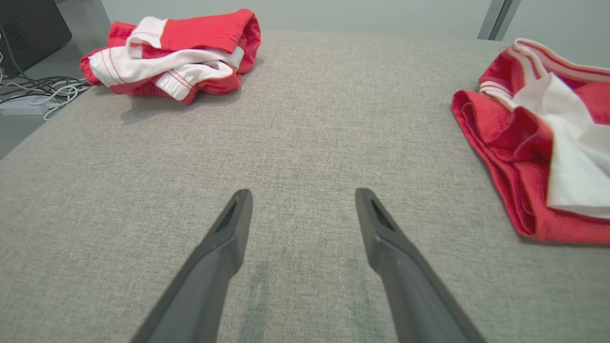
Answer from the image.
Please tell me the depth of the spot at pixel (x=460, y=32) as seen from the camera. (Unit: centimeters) Looks like 61.4 centimeters.
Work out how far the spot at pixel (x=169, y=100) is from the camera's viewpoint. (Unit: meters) The camera is 0.244 meters from the spot at pixel (x=169, y=100).
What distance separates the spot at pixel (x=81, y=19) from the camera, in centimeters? Approximately 175.9 centimeters.
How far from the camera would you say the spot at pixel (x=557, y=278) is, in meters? Somewhere near 0.123 meters.
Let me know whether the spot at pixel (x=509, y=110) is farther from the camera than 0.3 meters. nope
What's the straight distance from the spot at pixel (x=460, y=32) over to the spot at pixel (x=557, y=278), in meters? Estimated: 0.675 meters.
